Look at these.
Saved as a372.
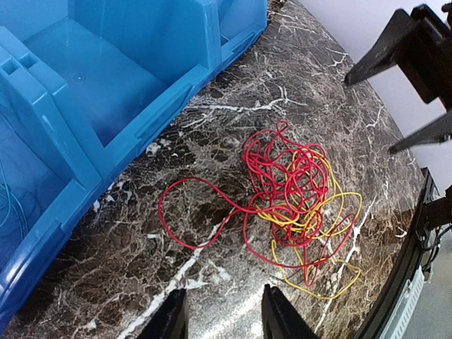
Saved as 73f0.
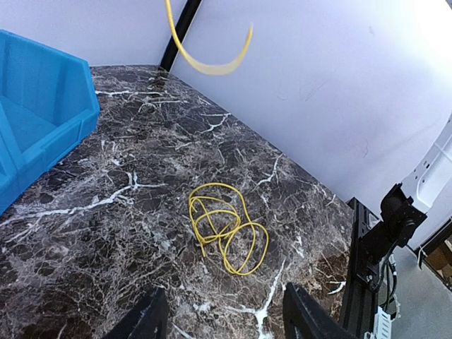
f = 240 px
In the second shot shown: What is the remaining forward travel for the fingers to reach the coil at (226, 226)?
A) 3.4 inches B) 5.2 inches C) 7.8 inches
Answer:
C)
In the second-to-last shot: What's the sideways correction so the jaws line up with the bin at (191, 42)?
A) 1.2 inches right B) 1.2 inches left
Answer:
B)
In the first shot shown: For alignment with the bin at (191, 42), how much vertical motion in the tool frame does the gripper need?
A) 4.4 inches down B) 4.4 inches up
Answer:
B)
